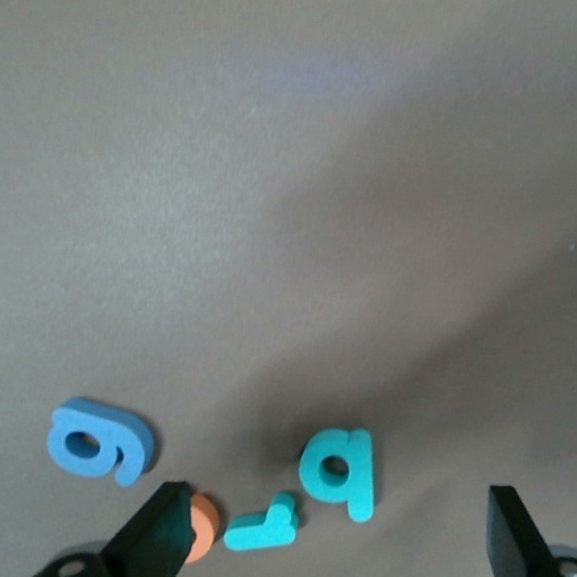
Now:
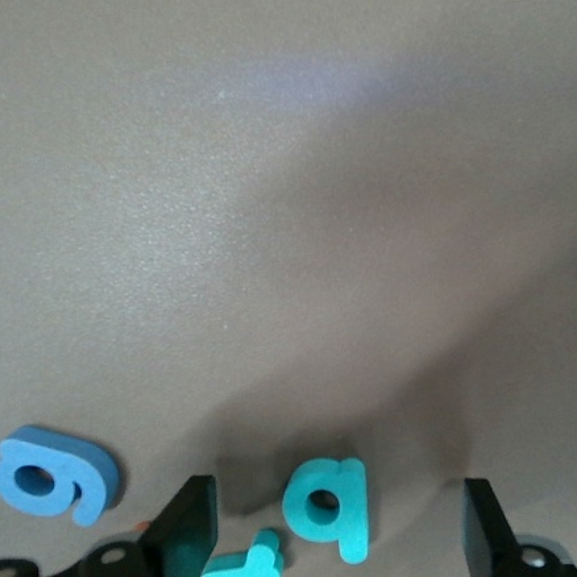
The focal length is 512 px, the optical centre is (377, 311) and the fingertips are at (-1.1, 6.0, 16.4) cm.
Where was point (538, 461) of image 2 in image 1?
[524, 434]
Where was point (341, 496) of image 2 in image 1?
[350, 462]
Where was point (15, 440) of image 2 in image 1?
[66, 409]
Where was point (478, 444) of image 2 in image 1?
[472, 418]
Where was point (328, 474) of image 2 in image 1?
[339, 443]
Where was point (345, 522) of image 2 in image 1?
[354, 485]
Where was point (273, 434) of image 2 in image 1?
[292, 406]
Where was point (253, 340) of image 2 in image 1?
[275, 324]
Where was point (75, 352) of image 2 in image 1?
[119, 333]
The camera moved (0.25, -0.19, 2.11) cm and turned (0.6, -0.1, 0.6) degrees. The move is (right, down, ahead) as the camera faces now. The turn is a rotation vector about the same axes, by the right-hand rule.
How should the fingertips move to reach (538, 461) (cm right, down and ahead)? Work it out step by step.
In image 1: (524, 434)
Lens distortion: small
With the camera's turn undone = (524, 434) rotated by (-0.6, 0.1, -0.6) degrees = (527, 438)
Disparity in y = 438 - 461 = -23 px
Pixels from centre = 438 - 311 = 127 px
Depth = (focal length · move down - pixels from centre · move ahead) / disparity = (512 · (-0.19) - 127 · 2.11) / (-23) = (-97.28 - 267.97) / (-23) = -365.25 / (-23) = 15.9 cm
Right of the camera = (x - centre x) · depth / focal length = (538 - 377) · 15.9 / 512 = 5.0 cm
Down from the camera = (y - centre y) · depth / focal length = (461 - 311) · 15.9 / 512 = 4.7 cm
Offset = (right, down, depth) - fingertips = (5.0, 4.7, 15.9) - (-1.1, 6.0, 16.4) = (6.1, -1.3, -0.5) cm
If I closed now, would that point be between the fingertips? no
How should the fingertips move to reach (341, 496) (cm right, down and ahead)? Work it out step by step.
In image 1: (350, 462)
Lens distortion: small
With the camera's turn undone = (350, 462) rotated by (-0.6, 0.1, -0.6) degrees = (352, 468)
Disparity in y = 468 - 496 = -28 px
Pixels from centre = 468 - 311 = 157 px
Depth = (focal length · move down - pixels from centre · move ahead) / disparity = (512 · (-0.19) - 157 · 2.11) / (-28) = (-97.28 - 331.27) / (-28) = -428.55 / (-28) = 15.3 cm
Right of the camera = (x - centre x) · depth / focal length = (341 - 377) · 15.3 / 512 = -1.1 cm
Down from the camera = (y - centre y) · depth / focal length = (496 - 311) · 15.3 / 512 = 5.5 cm
Offset = (right, down, depth) - fingertips = (-1.1, 5.5, 15.3) - (-1.1, 6.0, 16.4) = (0.0, -0.5, -1.1) cm
If I closed now, would that point be between the fingertips? yes
